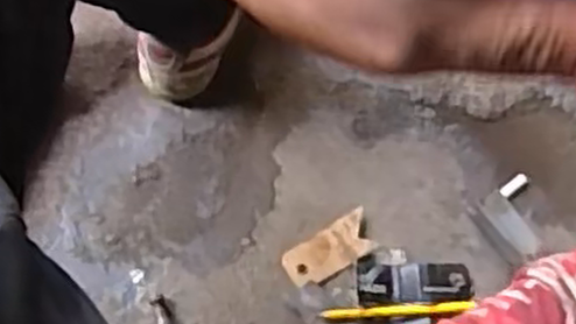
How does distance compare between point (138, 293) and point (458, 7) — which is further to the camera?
point (138, 293)

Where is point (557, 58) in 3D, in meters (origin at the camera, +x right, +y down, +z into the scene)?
(0.071, -0.027, 0.235)

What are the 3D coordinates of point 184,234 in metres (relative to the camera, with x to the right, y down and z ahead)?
(-0.103, 0.072, 0.871)

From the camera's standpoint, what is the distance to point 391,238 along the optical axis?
858mm

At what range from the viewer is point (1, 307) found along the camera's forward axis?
0.419 m

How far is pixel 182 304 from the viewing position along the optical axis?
0.842 meters

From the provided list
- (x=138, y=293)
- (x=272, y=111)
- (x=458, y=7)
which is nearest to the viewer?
(x=458, y=7)

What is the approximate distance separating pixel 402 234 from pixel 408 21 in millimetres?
646

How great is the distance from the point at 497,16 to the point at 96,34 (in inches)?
30.57

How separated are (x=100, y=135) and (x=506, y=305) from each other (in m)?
0.640

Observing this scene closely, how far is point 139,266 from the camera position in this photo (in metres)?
0.857

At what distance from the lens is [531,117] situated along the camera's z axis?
92.7 cm

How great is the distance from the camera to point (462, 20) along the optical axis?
0.226 metres

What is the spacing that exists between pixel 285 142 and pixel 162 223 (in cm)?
14.9

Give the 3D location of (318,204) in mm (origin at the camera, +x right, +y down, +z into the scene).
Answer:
(30, 42, 876)

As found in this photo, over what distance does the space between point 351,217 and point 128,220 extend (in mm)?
222

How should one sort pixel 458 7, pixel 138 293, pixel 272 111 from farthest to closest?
pixel 272 111 → pixel 138 293 → pixel 458 7

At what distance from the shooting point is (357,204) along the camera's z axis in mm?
870

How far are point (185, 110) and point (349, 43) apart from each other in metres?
0.705

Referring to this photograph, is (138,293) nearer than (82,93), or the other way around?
(138,293)

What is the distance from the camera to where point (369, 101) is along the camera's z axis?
923mm

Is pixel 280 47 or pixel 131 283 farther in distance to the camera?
pixel 280 47

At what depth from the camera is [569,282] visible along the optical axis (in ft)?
1.141
